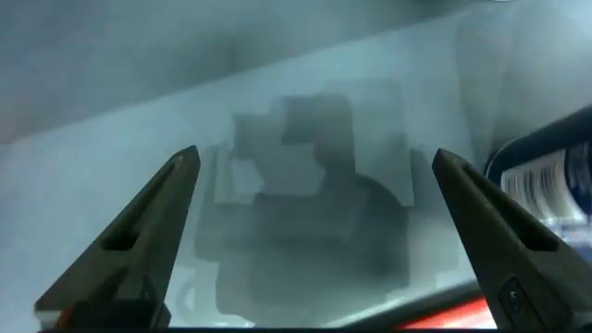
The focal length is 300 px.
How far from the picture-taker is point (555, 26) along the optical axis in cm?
17.4

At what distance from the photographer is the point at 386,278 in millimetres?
138

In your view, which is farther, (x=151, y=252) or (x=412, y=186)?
(x=412, y=186)

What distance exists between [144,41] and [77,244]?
0.12 meters

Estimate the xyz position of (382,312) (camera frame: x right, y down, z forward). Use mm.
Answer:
(39, 62, 134)

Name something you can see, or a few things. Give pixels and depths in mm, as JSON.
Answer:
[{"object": "blue can", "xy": [555, 180], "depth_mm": 105}]

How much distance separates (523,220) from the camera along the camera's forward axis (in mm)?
84

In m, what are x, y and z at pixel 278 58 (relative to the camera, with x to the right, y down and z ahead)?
(-0.010, -0.067, 0.176)

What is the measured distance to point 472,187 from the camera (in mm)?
96

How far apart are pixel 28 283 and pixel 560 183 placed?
228mm

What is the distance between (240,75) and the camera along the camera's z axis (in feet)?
0.57

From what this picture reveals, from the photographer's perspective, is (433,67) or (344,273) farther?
(433,67)

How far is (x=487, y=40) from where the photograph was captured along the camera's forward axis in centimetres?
17.4

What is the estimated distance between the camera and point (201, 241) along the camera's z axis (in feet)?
0.48

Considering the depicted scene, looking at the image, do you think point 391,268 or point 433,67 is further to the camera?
point 433,67

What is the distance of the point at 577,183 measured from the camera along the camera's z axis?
9.7 cm

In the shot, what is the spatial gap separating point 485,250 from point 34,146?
0.713 ft

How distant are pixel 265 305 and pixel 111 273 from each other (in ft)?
0.27
